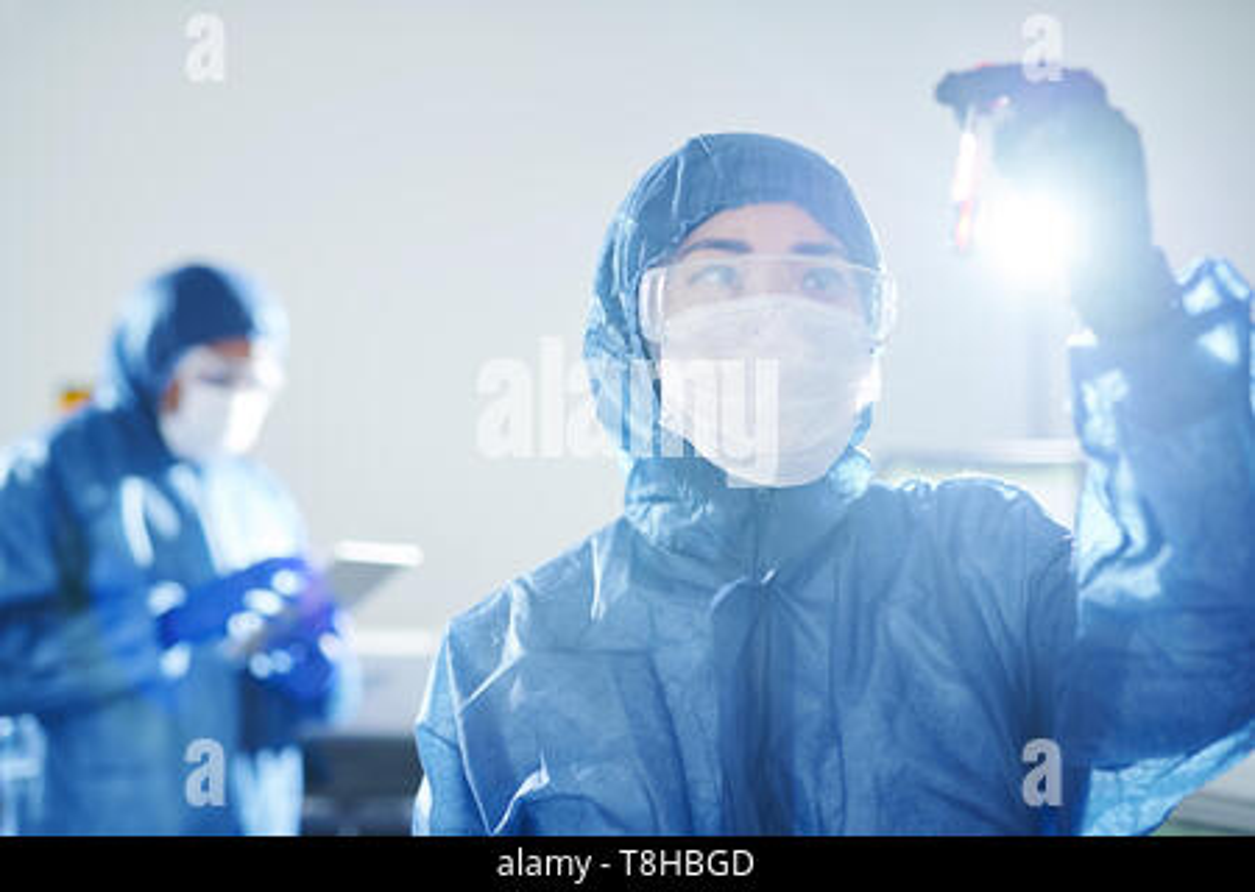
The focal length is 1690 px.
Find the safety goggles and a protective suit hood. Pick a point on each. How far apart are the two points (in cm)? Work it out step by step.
Safety goggles: pixel (765, 280), depth ≈ 109.4 cm
Protective suit hood: pixel (628, 374), depth ≈ 115.2 cm
Offset in the image plane ≈ 10.6 cm
Depth offset = 115.2 − 109.4 = 5.8 cm
Straight-line distance = √(offset in the image plane² + depth offset²) = √(10.6² + 5.8²) = 12.1 cm
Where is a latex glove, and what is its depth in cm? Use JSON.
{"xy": [1086, 185], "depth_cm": 96.1}
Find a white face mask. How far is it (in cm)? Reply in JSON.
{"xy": [768, 386], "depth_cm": 110.0}
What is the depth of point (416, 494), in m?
1.423
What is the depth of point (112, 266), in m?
1.301
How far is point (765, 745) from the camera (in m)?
1.062
